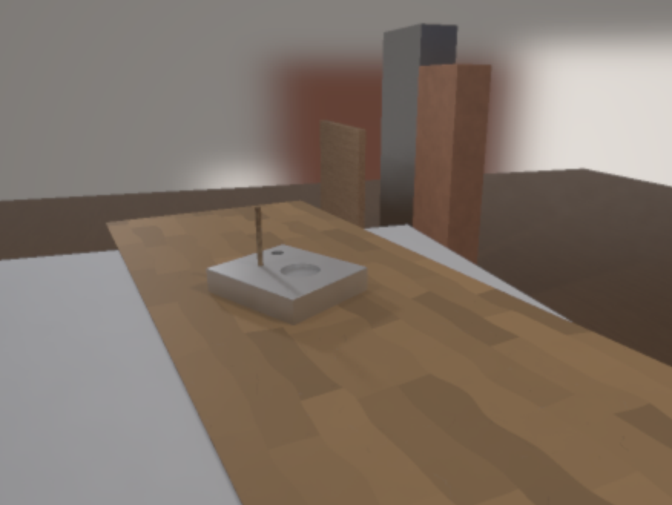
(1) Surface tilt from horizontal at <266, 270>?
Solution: about 2 degrees
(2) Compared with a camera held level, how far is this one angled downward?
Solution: about 18 degrees
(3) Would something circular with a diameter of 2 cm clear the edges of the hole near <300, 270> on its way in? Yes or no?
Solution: yes
